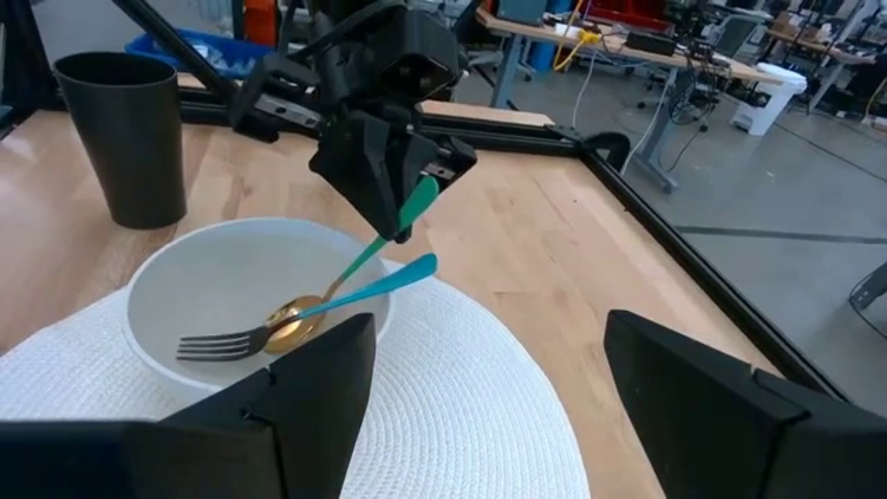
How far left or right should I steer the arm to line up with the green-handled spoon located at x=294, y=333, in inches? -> 4.3 inches to the left.
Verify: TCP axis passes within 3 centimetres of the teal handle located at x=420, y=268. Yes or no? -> No.
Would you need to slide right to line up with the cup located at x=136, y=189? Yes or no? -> No.
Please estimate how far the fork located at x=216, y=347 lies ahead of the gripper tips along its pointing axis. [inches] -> 6.0 inches.
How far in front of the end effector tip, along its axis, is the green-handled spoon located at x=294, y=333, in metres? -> 0.159 metres.
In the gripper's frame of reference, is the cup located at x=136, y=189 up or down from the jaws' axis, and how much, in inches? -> 1.0 inches down.
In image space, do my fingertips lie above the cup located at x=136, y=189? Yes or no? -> No.
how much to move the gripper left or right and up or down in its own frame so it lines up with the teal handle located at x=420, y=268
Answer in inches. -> 1.0 inches to the left, 2.0 inches down.
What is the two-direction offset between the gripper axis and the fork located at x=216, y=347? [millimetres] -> 159 millimetres to the left, 104 millimetres down.
